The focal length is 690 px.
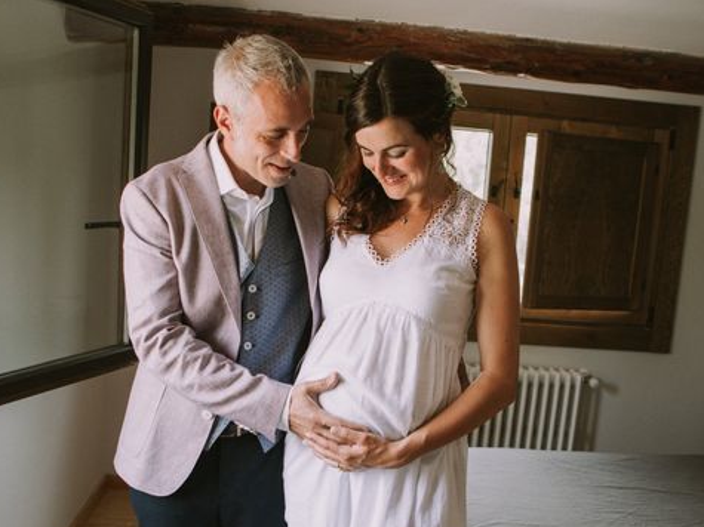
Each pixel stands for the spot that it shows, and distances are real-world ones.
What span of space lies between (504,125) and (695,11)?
92 cm

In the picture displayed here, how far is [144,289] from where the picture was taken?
4.32 ft

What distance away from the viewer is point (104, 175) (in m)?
2.45

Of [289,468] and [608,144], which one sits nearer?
[289,468]

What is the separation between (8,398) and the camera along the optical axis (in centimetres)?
176

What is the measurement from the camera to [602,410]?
3.69m

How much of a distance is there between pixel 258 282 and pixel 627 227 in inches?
108

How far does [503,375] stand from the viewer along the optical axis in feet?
4.29

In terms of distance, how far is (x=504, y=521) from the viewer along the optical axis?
215 centimetres

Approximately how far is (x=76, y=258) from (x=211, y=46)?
1.21 m

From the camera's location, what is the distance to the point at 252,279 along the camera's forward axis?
1.38m

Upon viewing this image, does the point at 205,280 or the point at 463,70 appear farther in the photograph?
the point at 463,70

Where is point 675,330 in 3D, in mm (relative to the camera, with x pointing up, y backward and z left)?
(-358, -3691, -1706)

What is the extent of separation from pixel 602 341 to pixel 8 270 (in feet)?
9.25

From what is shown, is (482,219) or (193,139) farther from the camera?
(193,139)

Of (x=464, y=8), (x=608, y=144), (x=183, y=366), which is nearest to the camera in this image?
(x=183, y=366)

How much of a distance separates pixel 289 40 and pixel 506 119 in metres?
1.11

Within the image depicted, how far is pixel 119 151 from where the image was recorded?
8.07 feet

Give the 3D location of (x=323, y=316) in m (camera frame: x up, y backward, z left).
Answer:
(-0.11, -1.42, 0.06)

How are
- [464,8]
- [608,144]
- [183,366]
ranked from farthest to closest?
[608,144] > [464,8] > [183,366]

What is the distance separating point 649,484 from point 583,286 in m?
1.24

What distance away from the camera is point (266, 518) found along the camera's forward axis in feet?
4.75

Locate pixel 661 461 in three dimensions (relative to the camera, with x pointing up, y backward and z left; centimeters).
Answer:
(-81, -283, -126)
